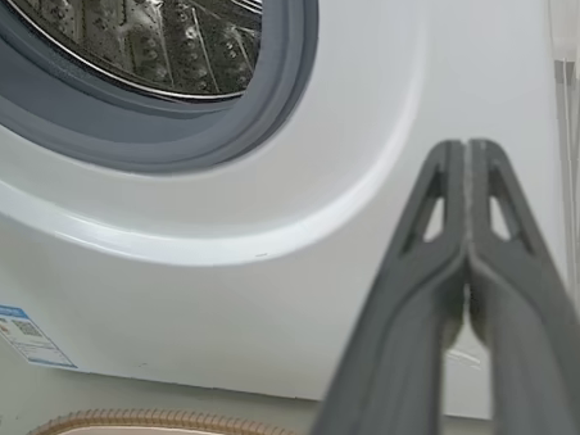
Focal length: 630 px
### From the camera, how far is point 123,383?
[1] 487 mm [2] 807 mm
[2]

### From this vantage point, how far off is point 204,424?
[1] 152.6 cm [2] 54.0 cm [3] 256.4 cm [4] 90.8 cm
[2]

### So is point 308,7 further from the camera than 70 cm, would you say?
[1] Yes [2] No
[2]

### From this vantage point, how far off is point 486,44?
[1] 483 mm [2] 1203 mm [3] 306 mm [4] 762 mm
[3]

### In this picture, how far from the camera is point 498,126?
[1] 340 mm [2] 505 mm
[1]

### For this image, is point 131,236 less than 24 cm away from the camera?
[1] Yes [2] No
[2]

